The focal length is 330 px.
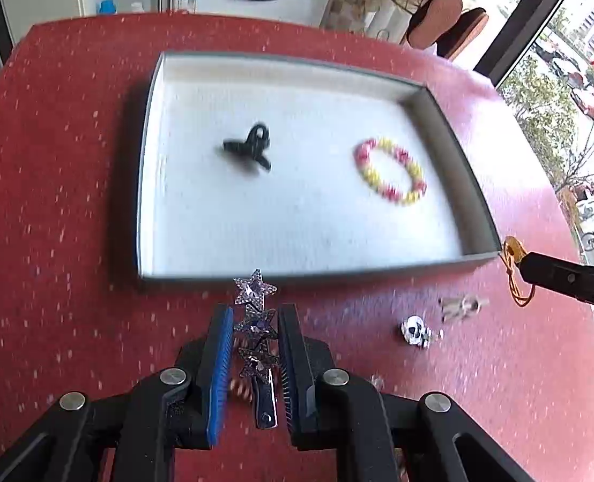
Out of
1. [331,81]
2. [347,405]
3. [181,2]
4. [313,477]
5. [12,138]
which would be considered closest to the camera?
[347,405]

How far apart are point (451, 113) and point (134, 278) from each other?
415 mm

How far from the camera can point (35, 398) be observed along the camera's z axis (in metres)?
0.14

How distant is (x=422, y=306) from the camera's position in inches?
9.75

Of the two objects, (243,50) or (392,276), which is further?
(243,50)

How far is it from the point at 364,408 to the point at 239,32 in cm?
40.4

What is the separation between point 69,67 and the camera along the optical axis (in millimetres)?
251

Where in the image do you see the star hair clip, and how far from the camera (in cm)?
(257, 332), 11.9 cm

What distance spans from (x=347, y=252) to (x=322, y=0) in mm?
1255

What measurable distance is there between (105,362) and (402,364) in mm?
202

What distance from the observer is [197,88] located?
273mm

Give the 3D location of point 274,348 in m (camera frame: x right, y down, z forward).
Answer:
(-0.008, 0.041, 0.120)

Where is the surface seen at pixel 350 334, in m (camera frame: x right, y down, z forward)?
(0.038, 0.065, 0.222)

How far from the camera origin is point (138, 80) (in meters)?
0.27

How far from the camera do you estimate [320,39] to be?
37.5cm

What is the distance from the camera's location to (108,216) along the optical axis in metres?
0.20

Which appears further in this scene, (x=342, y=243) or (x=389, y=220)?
(x=389, y=220)

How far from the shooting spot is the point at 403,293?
0.25m
